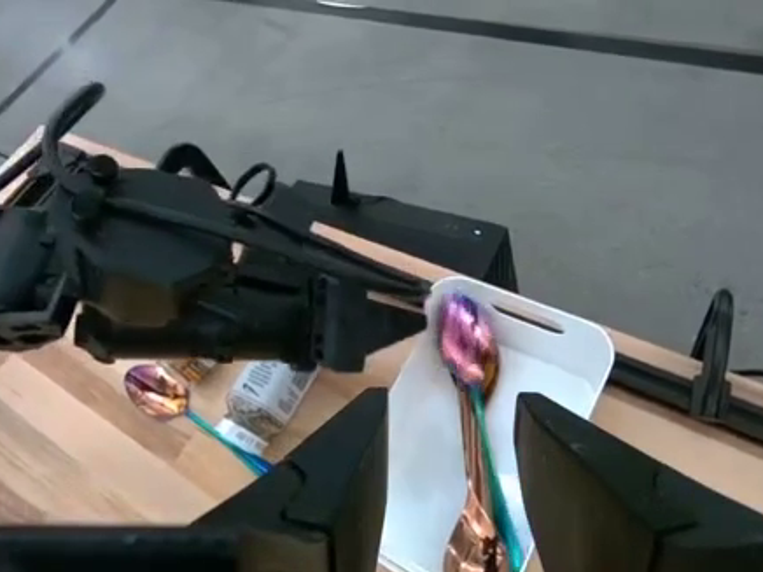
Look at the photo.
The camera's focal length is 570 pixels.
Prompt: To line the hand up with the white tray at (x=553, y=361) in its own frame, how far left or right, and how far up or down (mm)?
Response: Right 107 mm; down 129 mm

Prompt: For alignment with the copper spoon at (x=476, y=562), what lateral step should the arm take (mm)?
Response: Right 36 mm

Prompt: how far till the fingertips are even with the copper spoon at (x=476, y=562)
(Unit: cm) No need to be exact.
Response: Approx. 18 cm

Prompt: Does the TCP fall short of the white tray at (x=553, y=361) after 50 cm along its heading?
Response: No

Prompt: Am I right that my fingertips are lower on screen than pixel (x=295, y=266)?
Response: Yes

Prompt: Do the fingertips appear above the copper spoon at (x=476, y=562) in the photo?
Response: Yes

